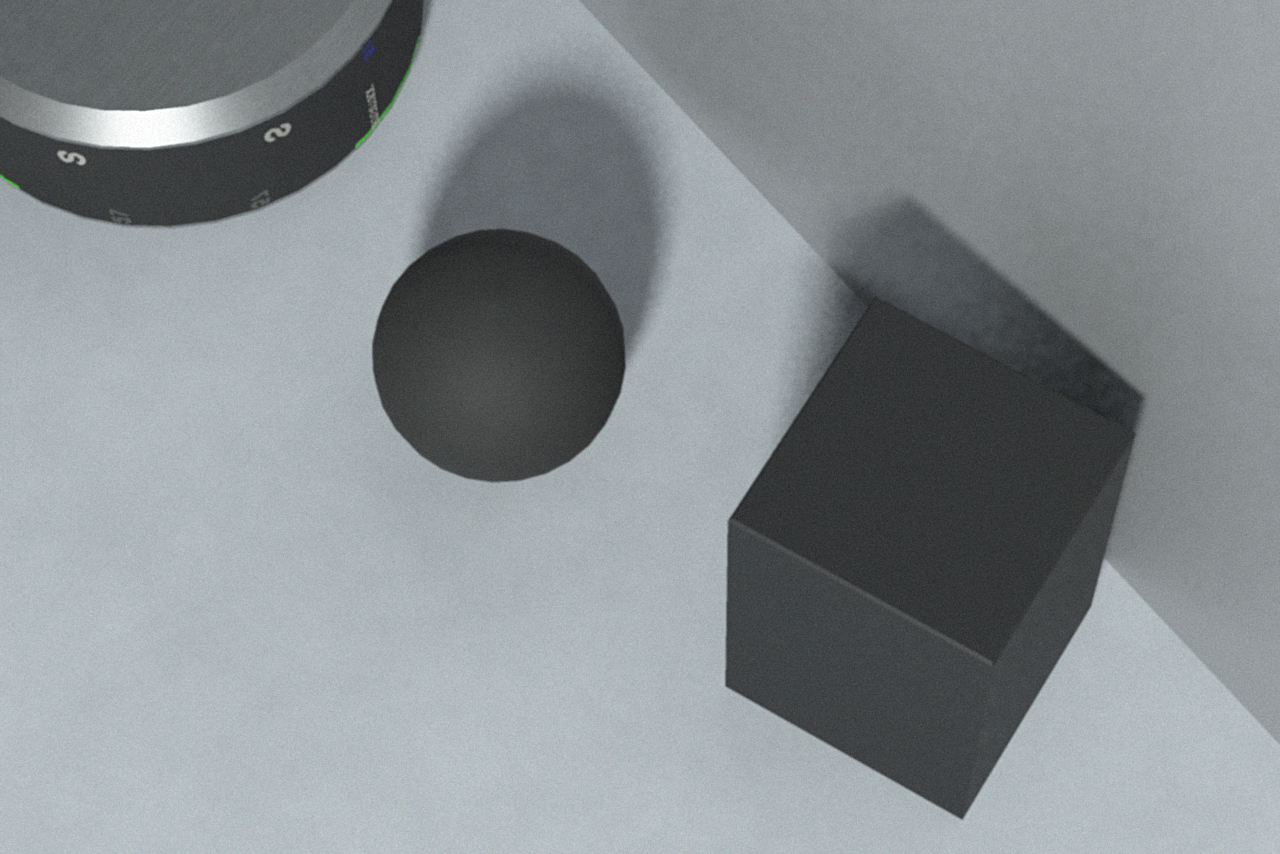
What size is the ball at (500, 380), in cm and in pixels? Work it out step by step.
True size ≈ 3.9 cm
Endpoints: (491, 229), (506, 481)
Apparent size = √((506 − 491)² + (481 − 229)²) = 252 px
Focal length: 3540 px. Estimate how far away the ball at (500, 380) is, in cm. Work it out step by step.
Depth = focal length × true size / apparent size = 3540 × 3.9 / 252 = 54.8 cm
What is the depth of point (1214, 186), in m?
0.45
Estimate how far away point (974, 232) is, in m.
0.52
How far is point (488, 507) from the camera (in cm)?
56.5
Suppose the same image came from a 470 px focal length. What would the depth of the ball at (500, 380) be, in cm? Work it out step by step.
Depth = focal length × true size / apparent size = 470 × 3.9 / 252 = 7.3 cm
